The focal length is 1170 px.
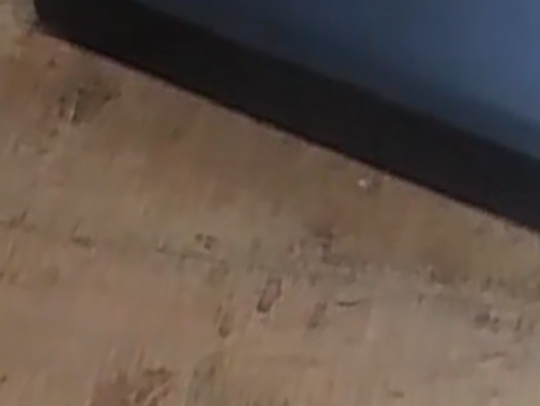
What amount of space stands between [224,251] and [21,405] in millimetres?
54

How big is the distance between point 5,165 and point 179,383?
0.076 metres

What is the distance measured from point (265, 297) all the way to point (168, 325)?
0.069 feet

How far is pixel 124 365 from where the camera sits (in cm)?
23.8

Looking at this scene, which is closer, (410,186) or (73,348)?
(73,348)

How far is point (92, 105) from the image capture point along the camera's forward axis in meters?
0.289

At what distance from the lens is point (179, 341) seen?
24.2cm

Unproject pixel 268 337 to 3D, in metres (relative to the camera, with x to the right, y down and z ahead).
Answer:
(0.000, 0.028, 0.243)

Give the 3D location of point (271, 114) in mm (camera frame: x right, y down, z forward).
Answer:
(0, -21, 280)

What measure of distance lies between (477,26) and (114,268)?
98 mm

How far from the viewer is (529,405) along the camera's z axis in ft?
0.757

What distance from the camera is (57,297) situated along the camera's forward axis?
25.3 centimetres

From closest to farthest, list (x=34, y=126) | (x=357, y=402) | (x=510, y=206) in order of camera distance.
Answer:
1. (x=357, y=402)
2. (x=510, y=206)
3. (x=34, y=126)

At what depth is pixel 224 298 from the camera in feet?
0.822

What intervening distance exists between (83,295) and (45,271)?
1.1cm

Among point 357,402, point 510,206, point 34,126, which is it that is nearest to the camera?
point 357,402

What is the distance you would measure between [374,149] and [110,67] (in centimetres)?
7.4

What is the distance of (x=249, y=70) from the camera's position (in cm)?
27.6

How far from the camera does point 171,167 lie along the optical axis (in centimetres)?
27.7

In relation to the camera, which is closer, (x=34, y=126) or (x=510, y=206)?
(x=510, y=206)

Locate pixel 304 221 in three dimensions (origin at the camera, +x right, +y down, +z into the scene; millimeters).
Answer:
(8, 4, 261)

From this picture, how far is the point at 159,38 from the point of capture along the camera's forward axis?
11.16 inches
